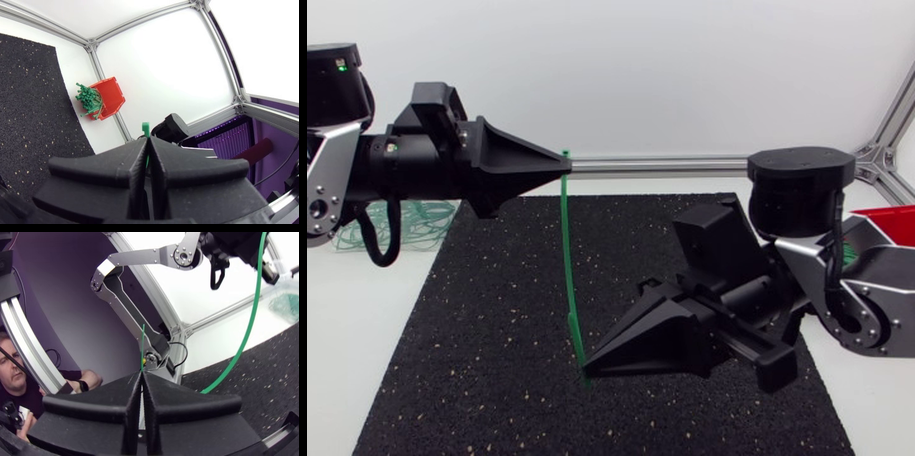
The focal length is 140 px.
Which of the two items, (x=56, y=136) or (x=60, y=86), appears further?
(x=60, y=86)

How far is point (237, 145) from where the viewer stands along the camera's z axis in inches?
99.46

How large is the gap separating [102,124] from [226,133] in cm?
256.3

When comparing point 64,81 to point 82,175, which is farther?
point 64,81

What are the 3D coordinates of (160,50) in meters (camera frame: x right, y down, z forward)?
(0.064, -0.355, 0.764)

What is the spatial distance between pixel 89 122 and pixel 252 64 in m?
0.81

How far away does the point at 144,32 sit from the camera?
745 millimetres

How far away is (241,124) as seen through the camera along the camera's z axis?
2.37m

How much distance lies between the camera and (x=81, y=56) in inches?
25.87

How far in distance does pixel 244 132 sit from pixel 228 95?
2.30 metres

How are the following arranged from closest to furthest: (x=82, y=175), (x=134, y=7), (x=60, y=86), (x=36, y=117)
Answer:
1. (x=82, y=175)
2. (x=36, y=117)
3. (x=60, y=86)
4. (x=134, y=7)

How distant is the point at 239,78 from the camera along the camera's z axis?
0.80 metres

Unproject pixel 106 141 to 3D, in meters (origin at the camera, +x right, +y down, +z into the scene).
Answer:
(-0.200, 0.142, 0.636)

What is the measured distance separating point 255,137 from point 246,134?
202 millimetres

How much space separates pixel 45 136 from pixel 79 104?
0.838 feet

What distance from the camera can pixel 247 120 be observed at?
234.4cm

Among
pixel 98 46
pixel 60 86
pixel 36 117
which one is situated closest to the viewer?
pixel 36 117

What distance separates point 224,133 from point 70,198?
2899 millimetres

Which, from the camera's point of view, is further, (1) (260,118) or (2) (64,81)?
(1) (260,118)

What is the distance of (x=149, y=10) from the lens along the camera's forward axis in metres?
0.67

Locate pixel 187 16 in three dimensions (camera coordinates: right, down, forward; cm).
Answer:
(24.1, -58.6, 70.5)

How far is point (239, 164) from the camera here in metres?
0.04

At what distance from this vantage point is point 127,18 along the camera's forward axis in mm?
681
